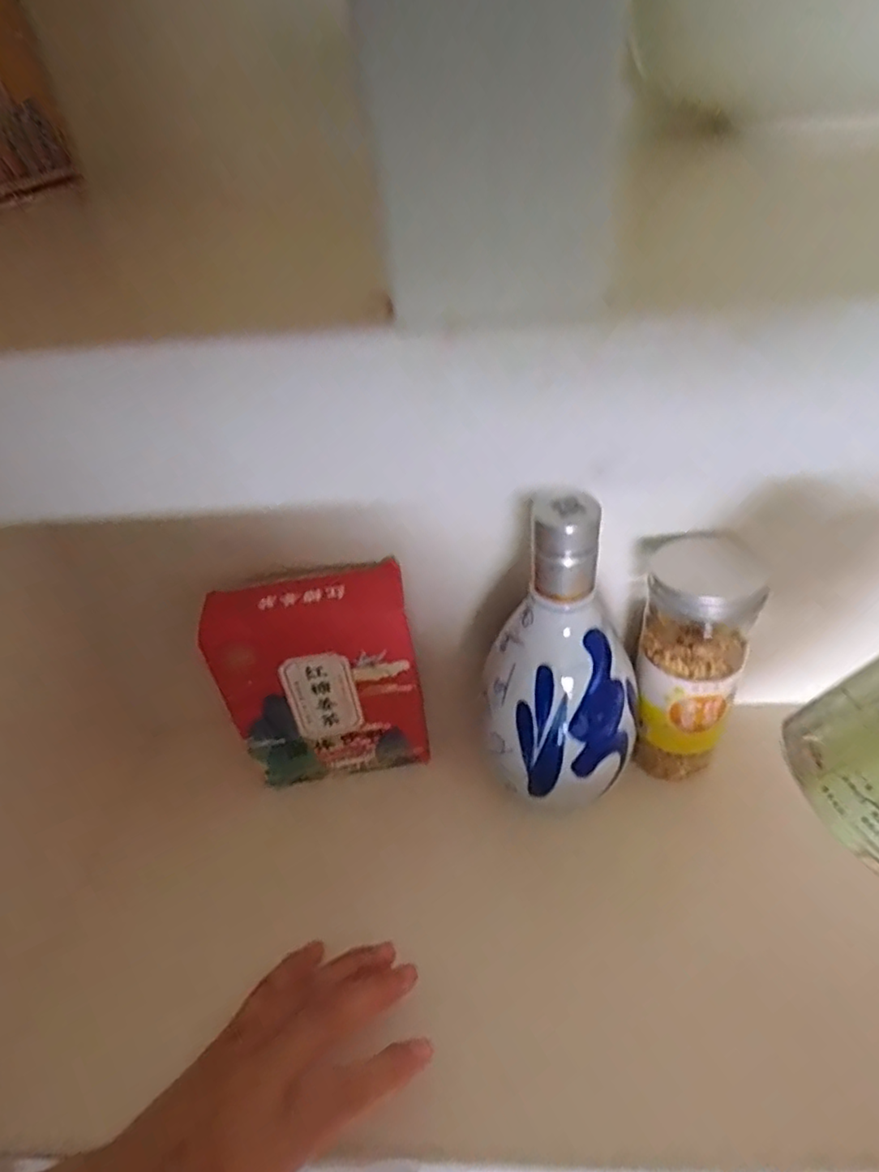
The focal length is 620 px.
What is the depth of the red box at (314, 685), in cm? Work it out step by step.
Endpoints: (210, 673), (412, 638)
Actual span ≈ 12.5 cm
Span in pixels = √((412 - 210)² + (673 - 638)²) = 205 px
Depth = focal length · actual span / span in pixels = 620 · 12.5 / 205 = 37.8 cm
